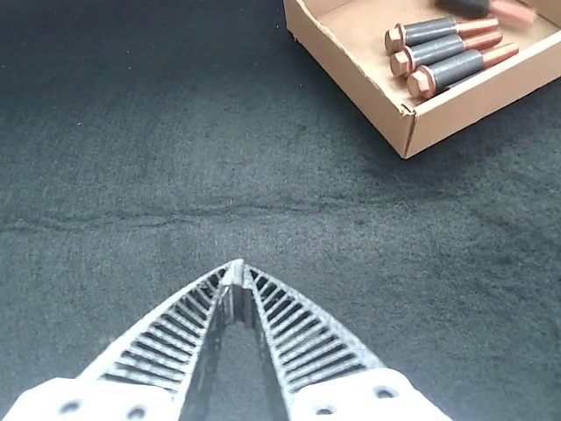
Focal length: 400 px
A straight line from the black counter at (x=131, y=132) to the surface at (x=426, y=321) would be 21 cm long.
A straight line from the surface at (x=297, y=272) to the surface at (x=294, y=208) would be 4 cm long.
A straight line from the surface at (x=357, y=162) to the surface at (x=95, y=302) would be 16 cm long.
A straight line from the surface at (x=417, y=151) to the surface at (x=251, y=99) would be 11 cm long.
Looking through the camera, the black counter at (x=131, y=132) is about 26 cm away.
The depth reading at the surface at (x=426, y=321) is 18 cm.
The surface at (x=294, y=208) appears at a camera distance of 22 cm.
